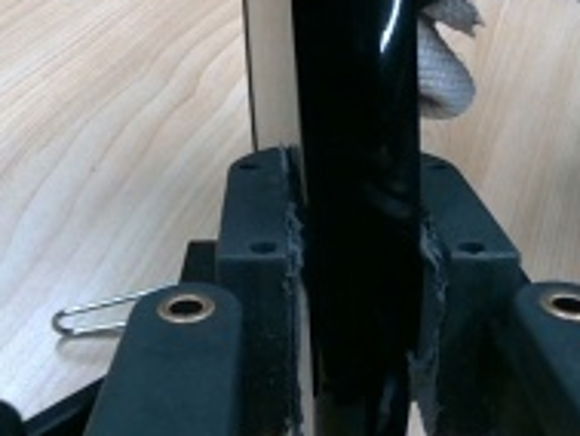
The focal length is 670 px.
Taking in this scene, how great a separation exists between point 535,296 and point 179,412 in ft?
0.14

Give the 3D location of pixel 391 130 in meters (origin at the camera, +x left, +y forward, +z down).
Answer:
(-0.013, 0.083, -0.011)

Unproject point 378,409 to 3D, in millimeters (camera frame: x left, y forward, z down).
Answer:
(-12, 92, 27)

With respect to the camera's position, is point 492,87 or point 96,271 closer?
point 96,271

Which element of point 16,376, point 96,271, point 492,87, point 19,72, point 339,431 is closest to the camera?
point 339,431

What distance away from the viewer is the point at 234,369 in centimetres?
6.7

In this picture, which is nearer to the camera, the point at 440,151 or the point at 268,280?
the point at 268,280

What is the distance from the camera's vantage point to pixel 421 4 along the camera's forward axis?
0.568ft

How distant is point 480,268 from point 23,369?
174 mm

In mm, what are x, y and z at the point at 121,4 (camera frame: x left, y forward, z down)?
(95, 377, -121)

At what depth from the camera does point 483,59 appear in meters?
0.40

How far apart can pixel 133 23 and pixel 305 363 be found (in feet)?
1.03

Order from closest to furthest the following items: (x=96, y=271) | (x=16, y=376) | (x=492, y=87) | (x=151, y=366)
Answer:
(x=151, y=366) → (x=16, y=376) → (x=96, y=271) → (x=492, y=87)

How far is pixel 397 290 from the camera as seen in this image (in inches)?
3.49

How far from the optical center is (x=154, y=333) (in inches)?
2.84

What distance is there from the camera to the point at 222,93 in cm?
33.4

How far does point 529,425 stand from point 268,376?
32 millimetres

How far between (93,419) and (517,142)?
322mm

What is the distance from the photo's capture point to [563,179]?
331 mm

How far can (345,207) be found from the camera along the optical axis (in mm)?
85

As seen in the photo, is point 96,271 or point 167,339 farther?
point 96,271

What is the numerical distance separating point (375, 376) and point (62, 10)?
1.087 feet

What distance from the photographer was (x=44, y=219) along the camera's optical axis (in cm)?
25.8
